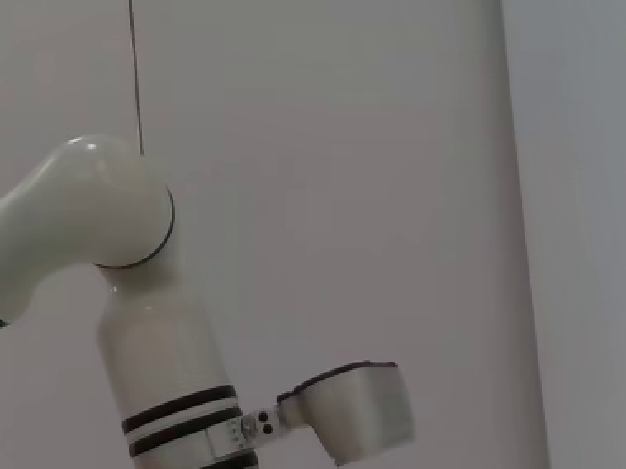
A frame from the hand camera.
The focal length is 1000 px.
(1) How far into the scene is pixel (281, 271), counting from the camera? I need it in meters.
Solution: 0.912 m
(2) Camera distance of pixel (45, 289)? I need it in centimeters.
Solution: 84.6 cm
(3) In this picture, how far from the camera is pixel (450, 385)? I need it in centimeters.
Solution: 94.1 cm
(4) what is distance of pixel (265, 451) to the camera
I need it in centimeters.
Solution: 88.7 cm
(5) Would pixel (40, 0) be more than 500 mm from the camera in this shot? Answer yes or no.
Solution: yes
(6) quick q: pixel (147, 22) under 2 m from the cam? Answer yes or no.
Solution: yes
